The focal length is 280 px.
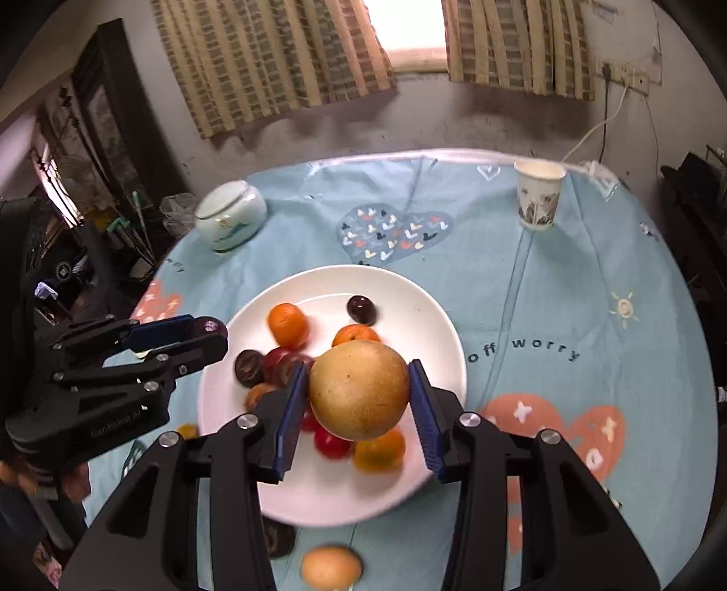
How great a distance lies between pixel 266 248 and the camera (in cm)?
42.1

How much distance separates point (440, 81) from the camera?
693mm

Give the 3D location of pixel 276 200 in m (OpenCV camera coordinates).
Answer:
(-0.163, -0.188, 0.507)

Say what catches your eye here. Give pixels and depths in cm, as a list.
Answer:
- yellow-brown pear (359, 391): 9.9 cm
- white jar (230, 221): 41.4 cm
- paper cup (539, 196): 28.1 cm

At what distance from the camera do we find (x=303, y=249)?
40.0 centimetres

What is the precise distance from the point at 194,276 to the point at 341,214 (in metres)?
0.278

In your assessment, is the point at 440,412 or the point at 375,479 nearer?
the point at 440,412

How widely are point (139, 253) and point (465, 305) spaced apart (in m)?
2.762

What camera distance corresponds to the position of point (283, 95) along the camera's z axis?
759 mm

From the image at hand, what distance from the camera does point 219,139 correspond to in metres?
1.073

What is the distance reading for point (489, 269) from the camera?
298mm

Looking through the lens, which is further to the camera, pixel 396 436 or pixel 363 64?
pixel 363 64

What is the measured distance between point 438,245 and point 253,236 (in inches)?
12.45

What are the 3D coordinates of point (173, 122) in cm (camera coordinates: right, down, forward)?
(-98.2, -91.9, 100.8)

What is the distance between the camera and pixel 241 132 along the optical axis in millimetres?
1029

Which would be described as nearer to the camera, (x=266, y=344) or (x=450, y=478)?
(x=450, y=478)

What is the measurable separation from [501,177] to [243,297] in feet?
1.472

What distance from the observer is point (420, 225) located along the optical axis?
373mm
